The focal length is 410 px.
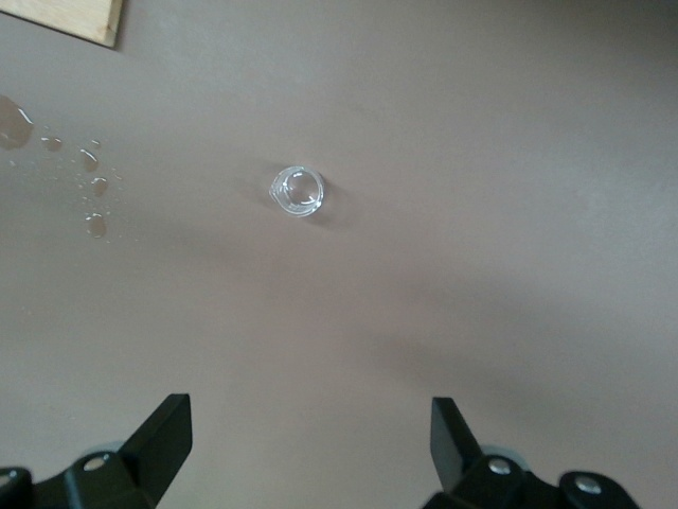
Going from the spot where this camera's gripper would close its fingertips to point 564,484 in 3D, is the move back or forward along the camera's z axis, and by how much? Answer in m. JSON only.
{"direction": "back", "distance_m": 0.065}

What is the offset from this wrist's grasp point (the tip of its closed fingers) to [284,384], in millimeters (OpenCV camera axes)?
(-60, 98, 340)

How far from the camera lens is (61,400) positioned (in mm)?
532

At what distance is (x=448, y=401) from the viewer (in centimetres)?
14.3

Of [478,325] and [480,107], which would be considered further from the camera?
[478,325]

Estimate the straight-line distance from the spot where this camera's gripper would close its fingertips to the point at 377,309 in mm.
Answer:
315

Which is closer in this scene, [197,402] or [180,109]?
[180,109]

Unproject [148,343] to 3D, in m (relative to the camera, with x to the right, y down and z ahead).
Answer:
(-0.239, 0.108, 0.505)

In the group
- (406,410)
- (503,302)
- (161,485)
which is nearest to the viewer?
(161,485)

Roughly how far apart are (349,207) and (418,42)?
180 mm

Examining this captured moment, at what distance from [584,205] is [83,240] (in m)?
0.567

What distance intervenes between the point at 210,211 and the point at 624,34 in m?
0.459

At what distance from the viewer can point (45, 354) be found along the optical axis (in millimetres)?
519

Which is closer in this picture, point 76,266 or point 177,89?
point 177,89

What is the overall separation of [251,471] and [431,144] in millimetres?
465

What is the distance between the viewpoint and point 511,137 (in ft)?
1.388

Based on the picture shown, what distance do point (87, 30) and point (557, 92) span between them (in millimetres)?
479

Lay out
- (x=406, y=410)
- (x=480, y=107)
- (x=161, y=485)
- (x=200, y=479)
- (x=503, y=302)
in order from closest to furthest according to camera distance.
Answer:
(x=161, y=485), (x=480, y=107), (x=503, y=302), (x=406, y=410), (x=200, y=479)

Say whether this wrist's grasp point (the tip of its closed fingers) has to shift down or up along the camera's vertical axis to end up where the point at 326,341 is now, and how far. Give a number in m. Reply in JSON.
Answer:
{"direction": "down", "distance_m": 0.042}

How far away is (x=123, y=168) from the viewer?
45.8 centimetres

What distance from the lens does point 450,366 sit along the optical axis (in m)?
0.484

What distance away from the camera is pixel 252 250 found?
0.469 metres

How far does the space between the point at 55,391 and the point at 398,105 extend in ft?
1.826

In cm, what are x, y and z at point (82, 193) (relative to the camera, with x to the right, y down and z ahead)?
(-29.9, -7.2, 46.8)

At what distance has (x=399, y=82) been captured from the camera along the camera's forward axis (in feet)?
1.372

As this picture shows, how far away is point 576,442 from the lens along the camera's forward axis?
1.624ft

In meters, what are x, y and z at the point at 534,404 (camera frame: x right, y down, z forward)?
(0.231, 0.178, 0.487)
